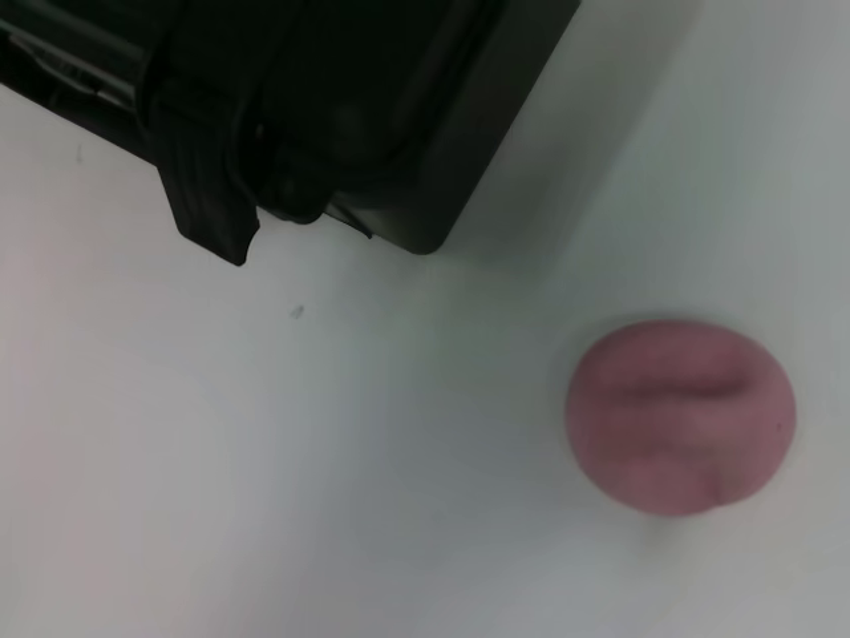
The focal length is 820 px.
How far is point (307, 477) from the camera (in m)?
0.300
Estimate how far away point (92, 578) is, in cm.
31.1
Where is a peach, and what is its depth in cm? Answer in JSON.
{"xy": [679, 415], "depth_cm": 26.2}
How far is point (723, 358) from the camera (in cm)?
26.5
